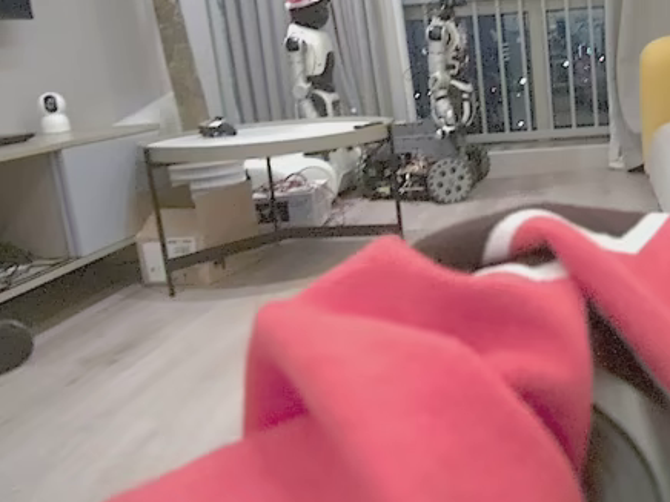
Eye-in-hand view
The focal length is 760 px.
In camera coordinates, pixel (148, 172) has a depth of 8.0 feet.
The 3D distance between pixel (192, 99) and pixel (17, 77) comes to 2.0 feet.
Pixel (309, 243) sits 9.8 feet from the camera.
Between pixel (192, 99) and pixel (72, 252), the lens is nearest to pixel (72, 252).
